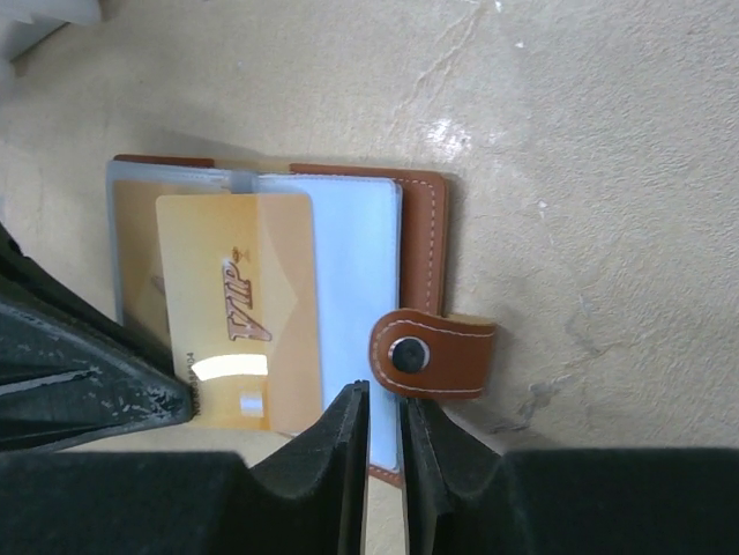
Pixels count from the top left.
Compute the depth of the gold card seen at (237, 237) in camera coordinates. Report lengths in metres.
0.167 metres
